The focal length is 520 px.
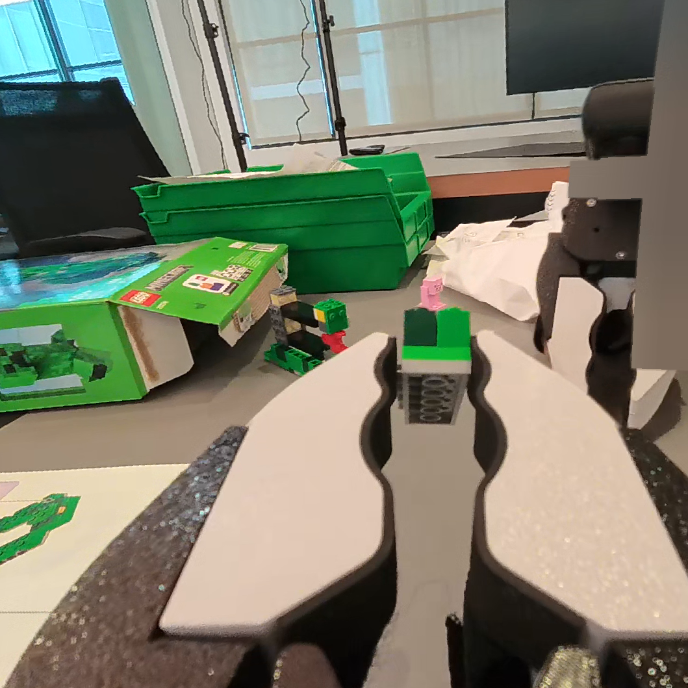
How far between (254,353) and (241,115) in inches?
171.95

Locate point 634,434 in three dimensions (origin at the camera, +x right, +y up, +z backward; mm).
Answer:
(52, -16, -85)

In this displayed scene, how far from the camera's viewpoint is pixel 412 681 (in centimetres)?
16.6

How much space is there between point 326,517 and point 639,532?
0.046 metres

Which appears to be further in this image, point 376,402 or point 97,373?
point 97,373

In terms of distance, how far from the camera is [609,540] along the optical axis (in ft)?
0.219

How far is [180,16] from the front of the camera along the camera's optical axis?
406.7cm

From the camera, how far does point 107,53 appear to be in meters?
4.497

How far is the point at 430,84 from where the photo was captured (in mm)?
3886

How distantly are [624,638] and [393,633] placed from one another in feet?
0.486

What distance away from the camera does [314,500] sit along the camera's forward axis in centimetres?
8.0

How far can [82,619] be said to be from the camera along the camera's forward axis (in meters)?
0.068

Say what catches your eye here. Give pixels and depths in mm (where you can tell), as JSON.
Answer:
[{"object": "open green Lego box", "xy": [11, 339], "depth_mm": 401}, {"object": "small Lego assembly", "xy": [434, 345], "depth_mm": 120}, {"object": "small dark-green build", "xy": [305, 325]}]

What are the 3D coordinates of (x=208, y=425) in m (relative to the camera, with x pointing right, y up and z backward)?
(-0.085, -0.054, -0.360)

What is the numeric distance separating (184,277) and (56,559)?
23.6 cm

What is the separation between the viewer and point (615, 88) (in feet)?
0.749
